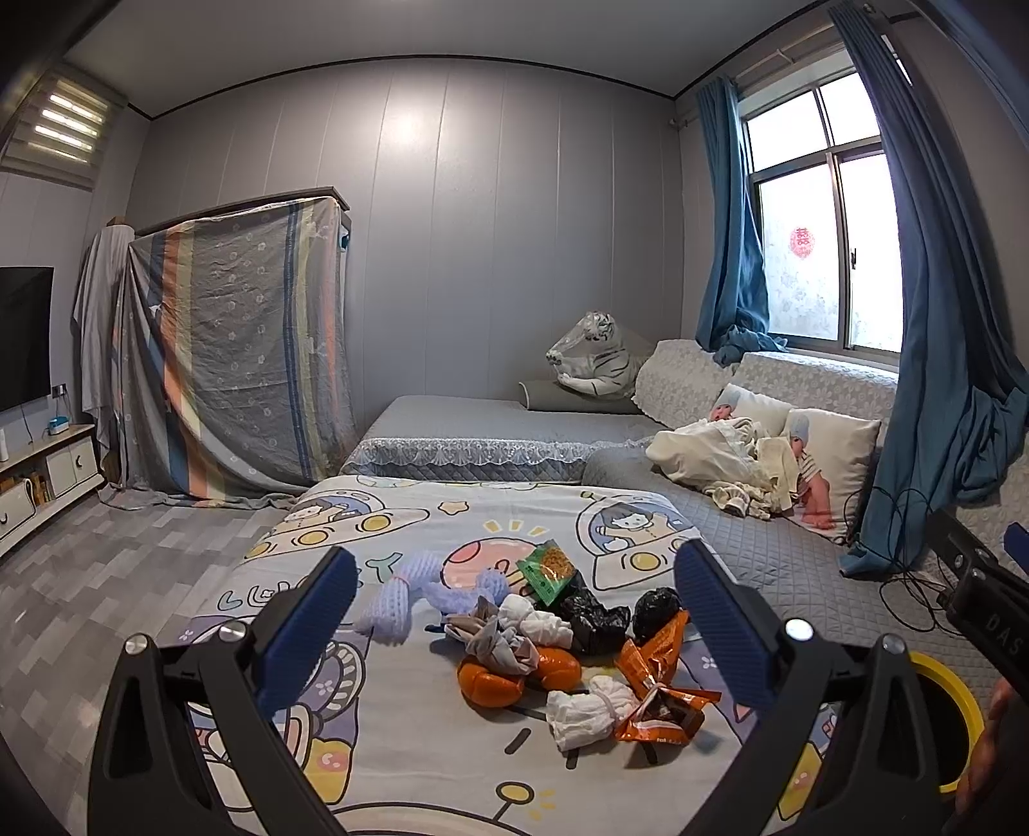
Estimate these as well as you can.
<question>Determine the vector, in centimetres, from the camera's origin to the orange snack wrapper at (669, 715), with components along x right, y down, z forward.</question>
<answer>(12.8, 23.0, 24.9)</answer>
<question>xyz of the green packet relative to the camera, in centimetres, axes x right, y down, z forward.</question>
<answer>(4.1, 16.3, 46.6)</answer>
